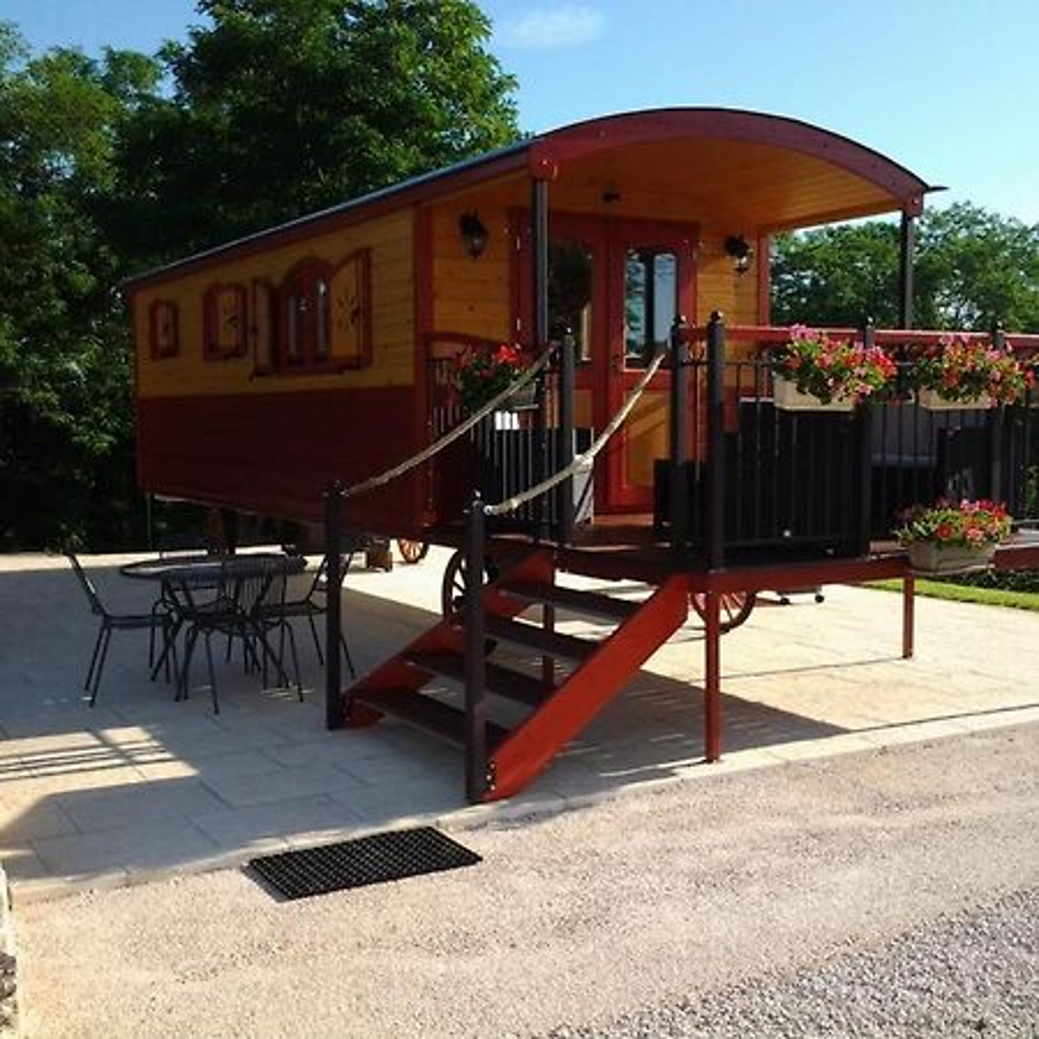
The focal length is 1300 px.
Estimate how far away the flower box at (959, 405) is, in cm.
618.0
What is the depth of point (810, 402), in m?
5.680
